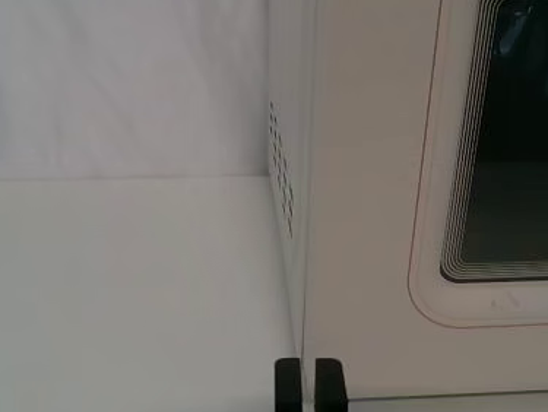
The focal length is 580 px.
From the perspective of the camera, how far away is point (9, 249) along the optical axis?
15.94 inches

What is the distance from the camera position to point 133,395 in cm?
29.2

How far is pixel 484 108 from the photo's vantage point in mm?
210

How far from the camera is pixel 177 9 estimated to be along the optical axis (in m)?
0.465

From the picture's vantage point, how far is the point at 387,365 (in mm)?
259

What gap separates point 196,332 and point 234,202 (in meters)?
0.158

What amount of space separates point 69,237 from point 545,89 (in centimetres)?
33.2

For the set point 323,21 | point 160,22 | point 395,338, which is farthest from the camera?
point 160,22

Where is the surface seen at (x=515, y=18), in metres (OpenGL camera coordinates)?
(0.083, 0.065, -0.194)

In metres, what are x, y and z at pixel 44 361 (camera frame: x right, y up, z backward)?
(-0.122, -0.082, -0.311)

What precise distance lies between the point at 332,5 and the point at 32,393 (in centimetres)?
23.6

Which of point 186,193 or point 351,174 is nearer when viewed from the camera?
point 351,174

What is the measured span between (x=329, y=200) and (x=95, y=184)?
33.0 centimetres

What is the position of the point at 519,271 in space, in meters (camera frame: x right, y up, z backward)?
(0.103, -0.027, -0.245)

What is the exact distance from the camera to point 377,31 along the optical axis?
0.623ft

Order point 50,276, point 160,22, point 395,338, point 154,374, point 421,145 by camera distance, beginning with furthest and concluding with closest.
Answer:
1. point 160,22
2. point 50,276
3. point 154,374
4. point 395,338
5. point 421,145

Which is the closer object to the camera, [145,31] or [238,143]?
[145,31]

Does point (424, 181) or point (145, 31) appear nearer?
point (424, 181)

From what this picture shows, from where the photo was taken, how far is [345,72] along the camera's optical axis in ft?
0.642

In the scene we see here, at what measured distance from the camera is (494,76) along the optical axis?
0.205 meters

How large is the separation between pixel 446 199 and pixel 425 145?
2.6 centimetres

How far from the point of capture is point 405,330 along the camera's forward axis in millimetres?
250

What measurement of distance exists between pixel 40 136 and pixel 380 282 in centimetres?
37.4
